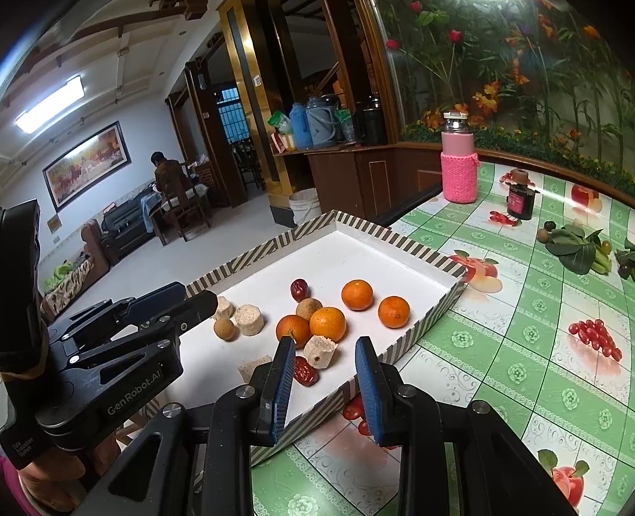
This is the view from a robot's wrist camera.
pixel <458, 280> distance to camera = 23.6 centimetres
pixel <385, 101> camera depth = 117.8 centimetres
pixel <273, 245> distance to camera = 33.5 centimetres
